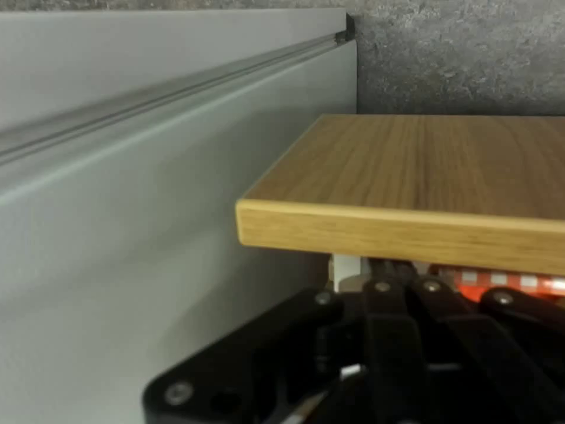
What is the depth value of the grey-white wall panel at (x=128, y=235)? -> roughly 0.218 meters
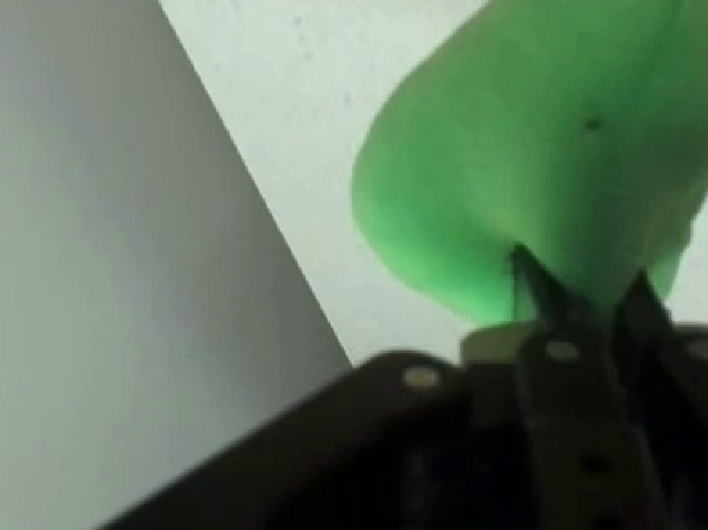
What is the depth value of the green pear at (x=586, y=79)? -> roughly 0.149 meters
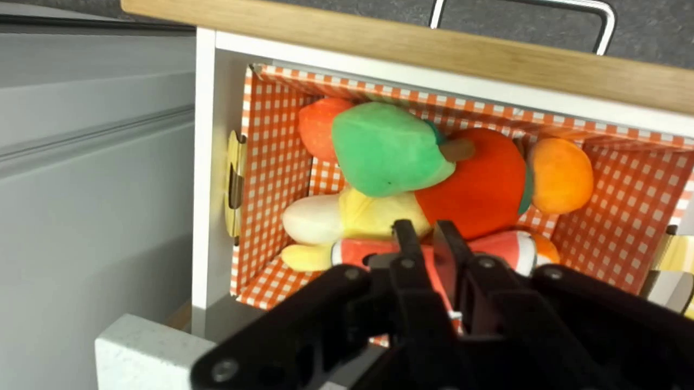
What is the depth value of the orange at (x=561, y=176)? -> roughly 0.276 meters
